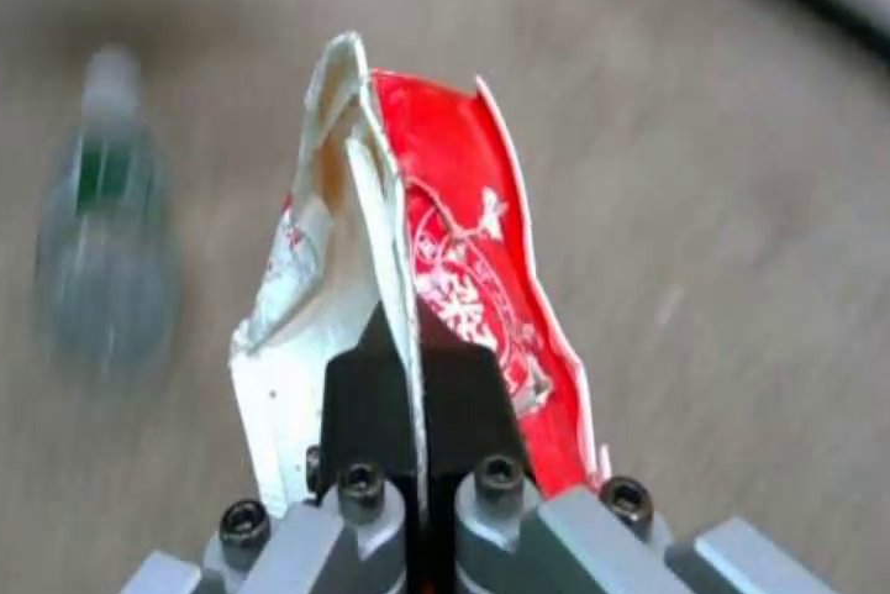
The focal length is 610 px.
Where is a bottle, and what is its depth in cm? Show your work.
Location: (104, 261)
Endpoints: (45, 214), (169, 214)
Apparent span = 169 - 45 = 124 px
Real span ≈ 5.2 cm
Depth = focal length * real span / apparent span = 610 * 5.2 / 124 = 25.6 cm
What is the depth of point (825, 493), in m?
0.32
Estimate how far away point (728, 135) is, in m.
0.52
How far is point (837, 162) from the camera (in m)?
0.52
